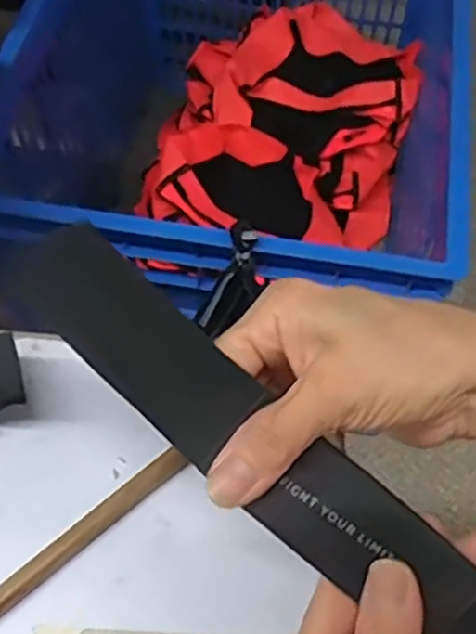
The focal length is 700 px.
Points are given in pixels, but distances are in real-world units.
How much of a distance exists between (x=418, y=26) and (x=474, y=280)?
1.555ft

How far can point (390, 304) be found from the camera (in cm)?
25.3

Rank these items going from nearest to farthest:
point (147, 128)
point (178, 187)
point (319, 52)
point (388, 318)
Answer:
1. point (388, 318)
2. point (178, 187)
3. point (319, 52)
4. point (147, 128)

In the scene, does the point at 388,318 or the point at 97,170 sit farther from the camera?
the point at 97,170

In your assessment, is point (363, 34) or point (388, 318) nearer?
point (388, 318)

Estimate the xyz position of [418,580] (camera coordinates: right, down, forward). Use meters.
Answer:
(0.063, 0.092, 0.243)

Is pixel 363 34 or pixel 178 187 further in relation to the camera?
pixel 363 34

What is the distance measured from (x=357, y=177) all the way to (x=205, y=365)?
1.05 meters

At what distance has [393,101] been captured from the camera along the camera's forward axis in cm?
120.8

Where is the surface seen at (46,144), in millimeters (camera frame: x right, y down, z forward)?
(-297, -268, 1107)

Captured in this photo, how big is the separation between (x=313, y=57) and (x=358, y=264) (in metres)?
0.68

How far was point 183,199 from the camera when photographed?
1.08m

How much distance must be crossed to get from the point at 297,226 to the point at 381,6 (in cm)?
46.7

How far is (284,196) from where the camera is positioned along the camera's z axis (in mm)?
1268

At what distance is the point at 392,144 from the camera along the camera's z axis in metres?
1.28

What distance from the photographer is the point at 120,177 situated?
1.40m

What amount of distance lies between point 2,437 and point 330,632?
0.723 ft

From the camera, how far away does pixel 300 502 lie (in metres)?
0.26

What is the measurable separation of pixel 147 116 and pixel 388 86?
0.51 m

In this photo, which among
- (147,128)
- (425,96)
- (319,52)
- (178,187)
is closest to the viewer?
(178,187)

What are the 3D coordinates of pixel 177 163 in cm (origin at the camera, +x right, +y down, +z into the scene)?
(-9.2, -23.5, 108.5)

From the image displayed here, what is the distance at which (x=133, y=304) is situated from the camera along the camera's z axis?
25.2cm

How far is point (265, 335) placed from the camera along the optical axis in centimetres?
26.3
